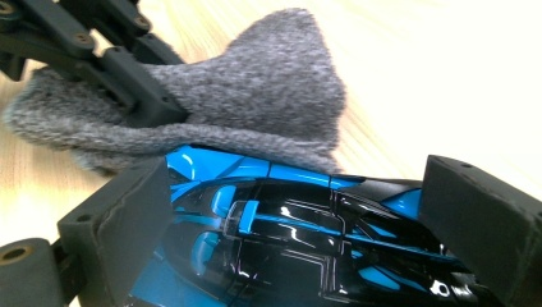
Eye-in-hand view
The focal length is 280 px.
Tell which is farther away: the blue toy car at (x=288, y=243) or the spot at (x=14, y=113). Reply in plain English. The spot at (x=14, y=113), I'd say.
Checking: how far is the spot at (x=506, y=280) from my camera right now? Reply in plain English. Looks like 5.8 centimeters.
Estimate the real-world distance between the spot at (x=506, y=280) and the blue toy car at (x=288, y=243). Reply in plain English. 5.1 centimeters
Does the camera see the spot at (x=285, y=260) at a greater distance than the spot at (x=210, y=63)? Answer yes or no. No.
Does the spot at (x=416, y=41) sit beyond the 10 centimeters mark from the camera? Answer yes or no. Yes.
